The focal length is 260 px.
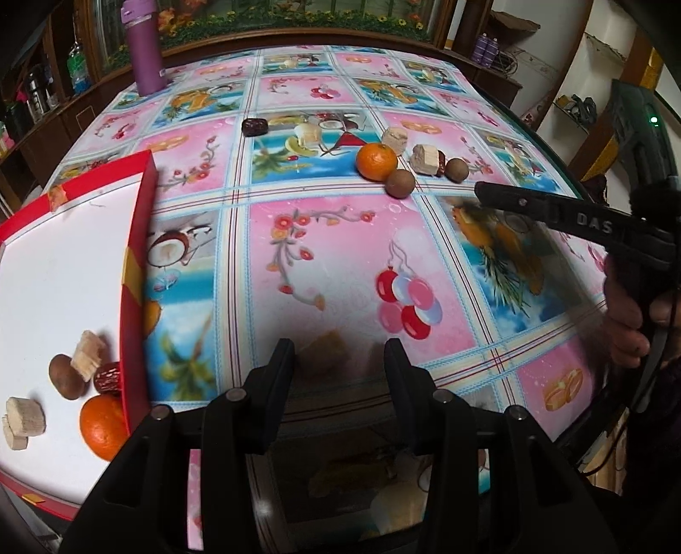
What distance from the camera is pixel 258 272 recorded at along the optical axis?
14.5 cm

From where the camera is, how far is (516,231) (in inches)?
7.62

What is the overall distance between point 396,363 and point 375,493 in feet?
0.224

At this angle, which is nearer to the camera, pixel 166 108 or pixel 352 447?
pixel 352 447

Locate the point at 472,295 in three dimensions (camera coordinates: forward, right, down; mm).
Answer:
(154, 88, 9)

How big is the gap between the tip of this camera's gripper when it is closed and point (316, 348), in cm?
1.1

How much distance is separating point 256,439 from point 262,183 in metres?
0.173

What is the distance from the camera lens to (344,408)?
0.114 m

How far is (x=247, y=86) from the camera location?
0.936 ft

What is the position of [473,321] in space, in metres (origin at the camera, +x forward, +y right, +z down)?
(0.144, 0.084, 0.025)

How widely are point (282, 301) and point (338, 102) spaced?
26.6 cm

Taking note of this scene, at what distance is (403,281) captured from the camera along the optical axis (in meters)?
0.153

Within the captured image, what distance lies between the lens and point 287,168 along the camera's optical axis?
0.194m

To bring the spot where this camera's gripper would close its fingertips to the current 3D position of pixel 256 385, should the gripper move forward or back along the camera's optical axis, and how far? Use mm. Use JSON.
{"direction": "back", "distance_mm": 49}

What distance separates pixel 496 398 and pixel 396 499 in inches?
3.11

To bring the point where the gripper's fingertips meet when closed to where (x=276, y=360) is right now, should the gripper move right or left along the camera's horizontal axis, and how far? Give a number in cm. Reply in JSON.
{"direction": "left", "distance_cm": 2.4}

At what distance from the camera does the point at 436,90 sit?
0.361 m

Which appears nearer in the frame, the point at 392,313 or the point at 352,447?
the point at 352,447

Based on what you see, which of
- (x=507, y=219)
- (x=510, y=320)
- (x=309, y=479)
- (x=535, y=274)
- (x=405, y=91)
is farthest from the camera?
(x=405, y=91)

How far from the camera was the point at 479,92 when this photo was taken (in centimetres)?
42.8

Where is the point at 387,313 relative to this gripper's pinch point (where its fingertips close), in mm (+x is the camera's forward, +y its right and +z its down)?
(11, 28, -17)

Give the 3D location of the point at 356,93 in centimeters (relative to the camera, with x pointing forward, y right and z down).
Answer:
(29.0, 2.6, -25.5)

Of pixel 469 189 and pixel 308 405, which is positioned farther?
pixel 469 189

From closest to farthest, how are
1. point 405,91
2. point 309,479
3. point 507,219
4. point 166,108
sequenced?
1. point 309,479
2. point 507,219
3. point 166,108
4. point 405,91

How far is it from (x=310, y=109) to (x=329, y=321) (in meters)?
0.245

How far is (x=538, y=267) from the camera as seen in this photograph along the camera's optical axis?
175 millimetres

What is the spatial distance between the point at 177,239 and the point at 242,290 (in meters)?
0.065
